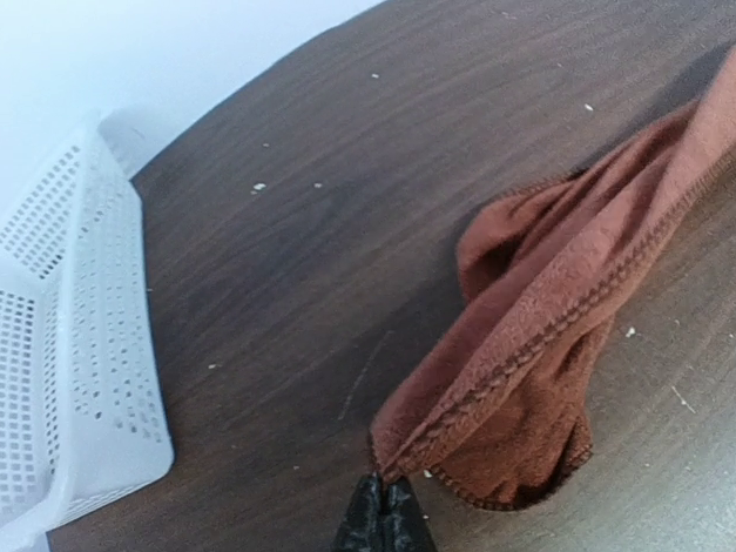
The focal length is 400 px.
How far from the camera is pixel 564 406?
15.2cm

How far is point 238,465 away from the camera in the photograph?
0.20m

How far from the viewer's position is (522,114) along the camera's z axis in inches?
9.53

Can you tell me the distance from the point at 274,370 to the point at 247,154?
0.648ft

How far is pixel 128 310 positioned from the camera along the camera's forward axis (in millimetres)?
243

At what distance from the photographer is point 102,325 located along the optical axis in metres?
0.20

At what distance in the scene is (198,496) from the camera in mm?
204

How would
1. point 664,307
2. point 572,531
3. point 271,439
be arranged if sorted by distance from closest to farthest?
1. point 572,531
2. point 664,307
3. point 271,439

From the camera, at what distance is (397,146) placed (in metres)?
0.27

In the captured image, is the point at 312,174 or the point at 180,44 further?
the point at 180,44

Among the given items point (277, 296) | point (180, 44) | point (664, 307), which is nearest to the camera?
point (664, 307)

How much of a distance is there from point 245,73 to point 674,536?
0.51m

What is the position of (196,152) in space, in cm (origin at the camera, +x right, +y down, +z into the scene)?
(-17.3, -12.6, 36.1)

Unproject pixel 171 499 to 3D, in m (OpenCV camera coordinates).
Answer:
(-0.130, 0.145, 0.209)

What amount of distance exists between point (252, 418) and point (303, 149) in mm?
202

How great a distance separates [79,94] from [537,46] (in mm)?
440

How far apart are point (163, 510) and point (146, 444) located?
2.36 inches

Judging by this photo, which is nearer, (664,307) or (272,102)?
(664,307)

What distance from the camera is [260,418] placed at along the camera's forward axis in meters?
0.21

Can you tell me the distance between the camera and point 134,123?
0.36 metres

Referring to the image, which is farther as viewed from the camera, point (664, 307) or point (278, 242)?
point (278, 242)

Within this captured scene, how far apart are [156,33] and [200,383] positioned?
33.7 cm

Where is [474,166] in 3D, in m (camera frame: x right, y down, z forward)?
(0.067, -0.070, 0.237)
